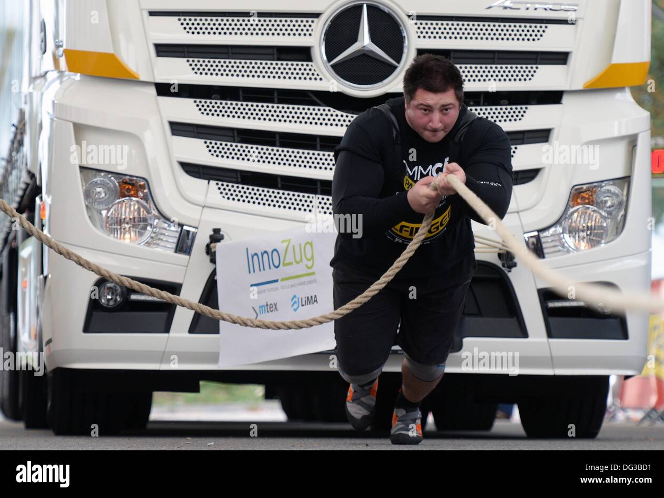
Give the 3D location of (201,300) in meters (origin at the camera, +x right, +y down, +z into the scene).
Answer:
(-0.65, 0.26, 5.67)

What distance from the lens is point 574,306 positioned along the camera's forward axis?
590 centimetres

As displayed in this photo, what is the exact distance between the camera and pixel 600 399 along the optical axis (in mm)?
6361

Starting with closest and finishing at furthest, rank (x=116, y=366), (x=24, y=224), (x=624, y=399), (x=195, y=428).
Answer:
(x=24, y=224)
(x=116, y=366)
(x=195, y=428)
(x=624, y=399)

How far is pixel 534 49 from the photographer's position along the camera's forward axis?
5944 millimetres

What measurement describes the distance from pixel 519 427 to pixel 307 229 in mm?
6028

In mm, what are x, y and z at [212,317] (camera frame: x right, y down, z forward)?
(-520, 297, 4927)

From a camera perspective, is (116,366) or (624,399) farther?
(624,399)

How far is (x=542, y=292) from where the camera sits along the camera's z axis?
19.1ft

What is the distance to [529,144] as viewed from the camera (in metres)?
5.94

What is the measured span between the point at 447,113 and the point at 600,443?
2.28m

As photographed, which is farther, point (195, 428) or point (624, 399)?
point (624, 399)

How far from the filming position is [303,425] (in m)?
10.1

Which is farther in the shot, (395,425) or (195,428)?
(195,428)

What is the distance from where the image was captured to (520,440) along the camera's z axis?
6436 mm

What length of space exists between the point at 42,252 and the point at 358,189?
2.08 meters

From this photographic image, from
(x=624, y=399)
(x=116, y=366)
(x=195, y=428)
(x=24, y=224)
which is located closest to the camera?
(x=24, y=224)

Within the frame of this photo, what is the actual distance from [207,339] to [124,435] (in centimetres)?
119

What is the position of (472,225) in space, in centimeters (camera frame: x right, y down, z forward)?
(74, -12, 591)

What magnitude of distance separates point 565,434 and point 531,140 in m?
1.79

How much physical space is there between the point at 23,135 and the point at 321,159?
2.41 metres

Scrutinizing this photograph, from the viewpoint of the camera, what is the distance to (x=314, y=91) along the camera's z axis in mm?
5852

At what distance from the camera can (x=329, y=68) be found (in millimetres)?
5750
